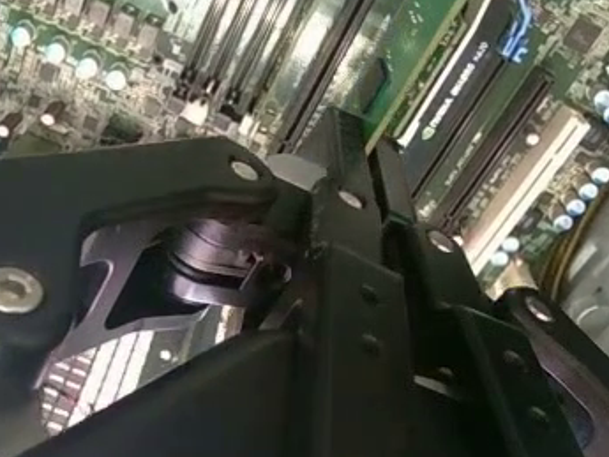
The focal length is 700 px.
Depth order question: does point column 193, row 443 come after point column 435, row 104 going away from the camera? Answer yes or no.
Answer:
no
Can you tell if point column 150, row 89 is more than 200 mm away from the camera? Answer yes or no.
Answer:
yes
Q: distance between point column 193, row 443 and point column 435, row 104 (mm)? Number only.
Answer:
168
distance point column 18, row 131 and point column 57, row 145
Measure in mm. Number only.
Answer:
17
